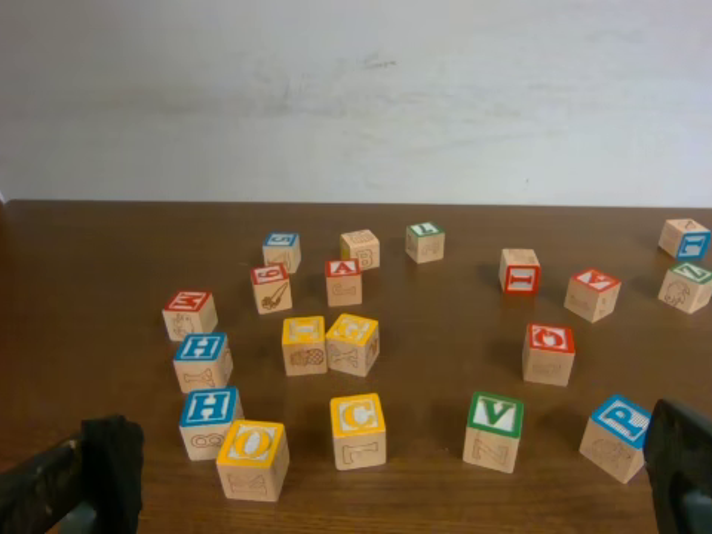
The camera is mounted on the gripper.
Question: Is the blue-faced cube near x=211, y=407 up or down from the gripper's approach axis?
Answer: down

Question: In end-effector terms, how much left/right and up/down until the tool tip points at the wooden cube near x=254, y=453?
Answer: 6.7 centimeters to the left and 13.2 centimeters down

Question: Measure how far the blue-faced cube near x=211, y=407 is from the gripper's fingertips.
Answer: 22.2 centimeters

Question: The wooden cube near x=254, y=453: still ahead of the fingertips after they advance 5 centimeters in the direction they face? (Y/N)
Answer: Y

